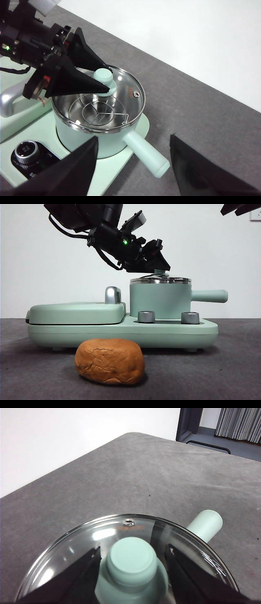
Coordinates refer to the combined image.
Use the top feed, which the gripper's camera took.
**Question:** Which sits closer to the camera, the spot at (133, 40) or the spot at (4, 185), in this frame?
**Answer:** spot at (4, 185)

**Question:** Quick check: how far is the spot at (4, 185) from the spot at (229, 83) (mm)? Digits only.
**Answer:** 655

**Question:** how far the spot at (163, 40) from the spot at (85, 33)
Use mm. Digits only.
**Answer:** 310

